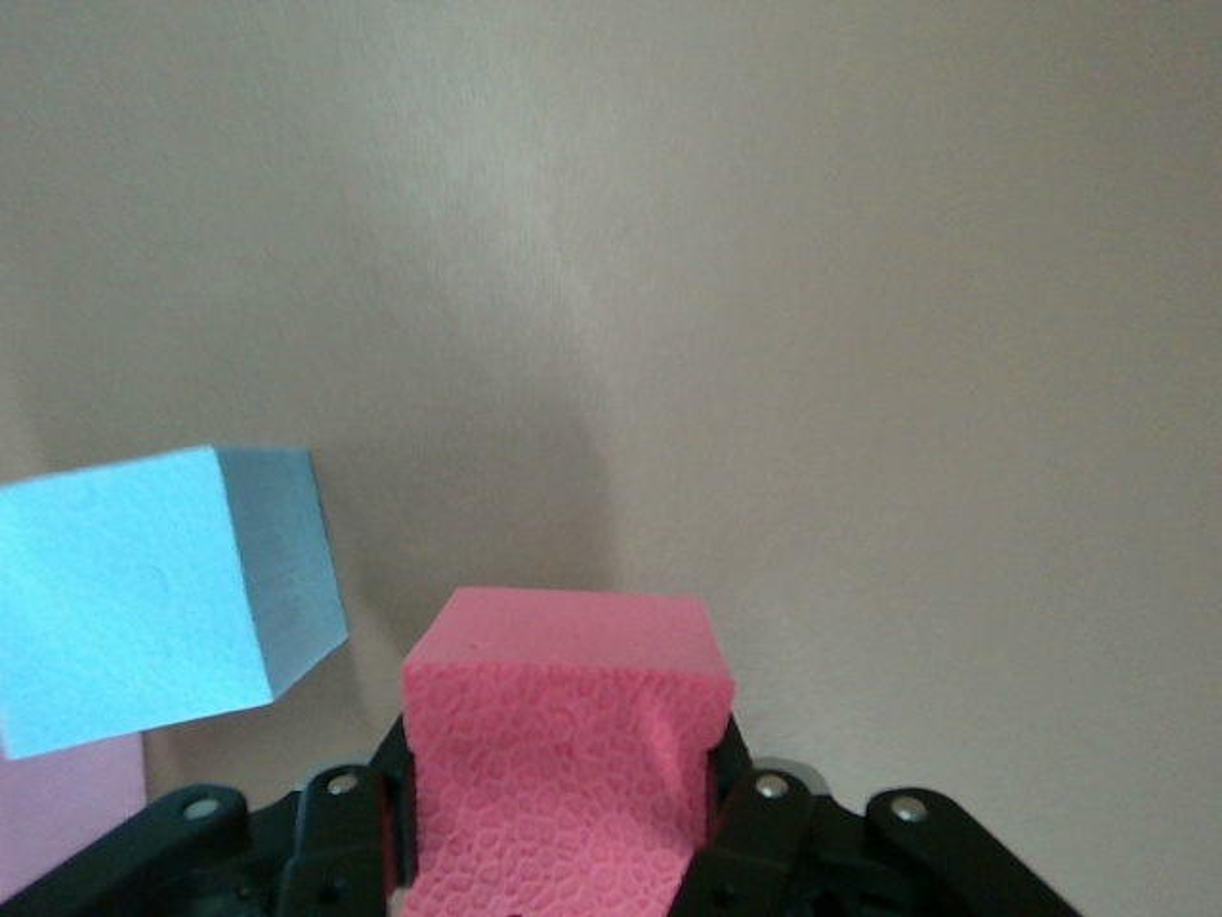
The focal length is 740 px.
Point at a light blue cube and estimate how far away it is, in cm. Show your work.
Position in the image: (163, 593)
Edge pixels: (127, 463), (181, 721)
Size in pixels = sqrt((181 - 127)^2 + (721 - 463)^2) = 264 px
Real size ≈ 5.9 cm
Distance = focal length * real size / size in pixels = 740 * 5.9 / 264 = 16.5 cm
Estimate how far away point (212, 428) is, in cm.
22.3
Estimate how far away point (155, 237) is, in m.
0.219
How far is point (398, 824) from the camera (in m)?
0.126
